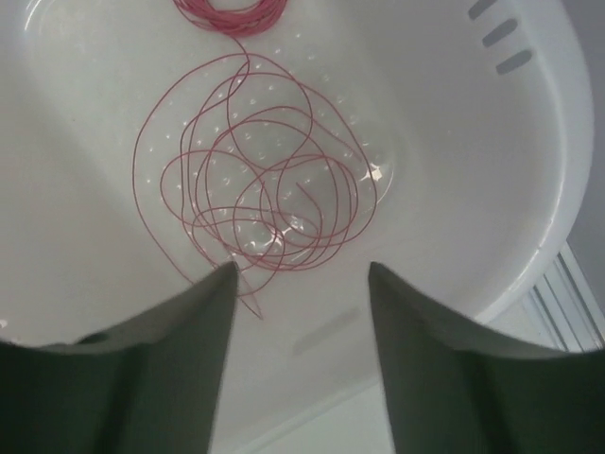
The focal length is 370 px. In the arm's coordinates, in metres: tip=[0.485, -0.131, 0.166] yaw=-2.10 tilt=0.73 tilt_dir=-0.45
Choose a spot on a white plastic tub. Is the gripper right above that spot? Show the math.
White plastic tub: pixel (482, 132)
Going straight down, the gripper lands at: (315, 226)
Error right in the picture ≈ 0.082 m
Error up in the picture ≈ 0.060 m
Picture right, in the arm's axes = (cos(yaw), sin(yaw)) = (cos(-2.10), sin(-2.10)) = (-0.505, -0.863)
Picture up, in the arm's axes = (-sin(yaw), cos(yaw)) = (0.863, -0.505)
Move = error right × picture right + error up × picture up = 0.082 × (-0.505, -0.863) + 0.060 × (0.863, -0.505) = (0.010, -0.101) m
Target = tip + move = (0.485, -0.131) + (0.010, -0.101) = (0.495, -0.232) m
Distance to move = √(0.010² + (-0.101)²) = 0.101 m
Lined up (within 0.02 m)? 0.101 ≥ 0.02, so no
